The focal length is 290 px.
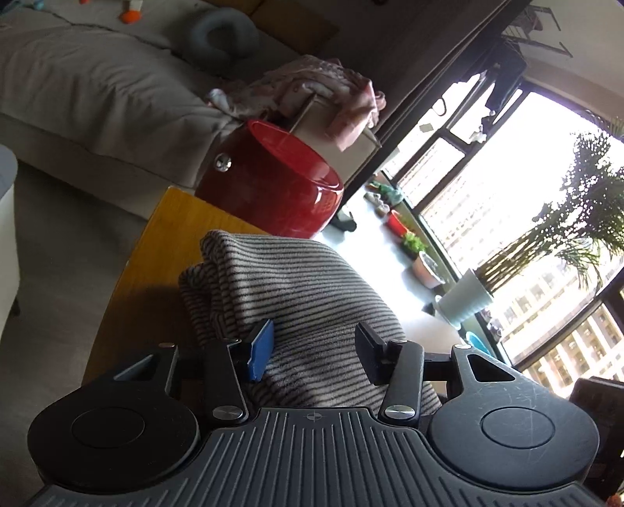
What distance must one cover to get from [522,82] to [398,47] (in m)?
2.595

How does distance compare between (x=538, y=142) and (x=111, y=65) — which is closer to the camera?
(x=111, y=65)

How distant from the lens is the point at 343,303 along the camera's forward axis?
171 mm

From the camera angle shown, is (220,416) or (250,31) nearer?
(220,416)

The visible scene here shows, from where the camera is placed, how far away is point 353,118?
679mm

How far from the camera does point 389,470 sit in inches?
1.76

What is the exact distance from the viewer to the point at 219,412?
0.064 meters

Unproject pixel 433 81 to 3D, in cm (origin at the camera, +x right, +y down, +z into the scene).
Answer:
(43.6, -63.5, 84.8)

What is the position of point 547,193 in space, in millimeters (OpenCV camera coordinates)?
(1974, -537, 1823)

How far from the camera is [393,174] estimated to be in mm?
3677

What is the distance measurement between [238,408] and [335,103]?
0.775 m

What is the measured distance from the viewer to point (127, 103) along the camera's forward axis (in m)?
0.552

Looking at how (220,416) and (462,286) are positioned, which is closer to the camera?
(220,416)

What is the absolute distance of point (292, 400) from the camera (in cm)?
12.0

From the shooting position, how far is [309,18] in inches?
42.27

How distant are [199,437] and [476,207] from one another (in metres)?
2.969

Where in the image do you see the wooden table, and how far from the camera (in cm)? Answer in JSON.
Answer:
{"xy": [164, 234], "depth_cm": 22.2}

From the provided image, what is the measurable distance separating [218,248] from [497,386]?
0.485 feet
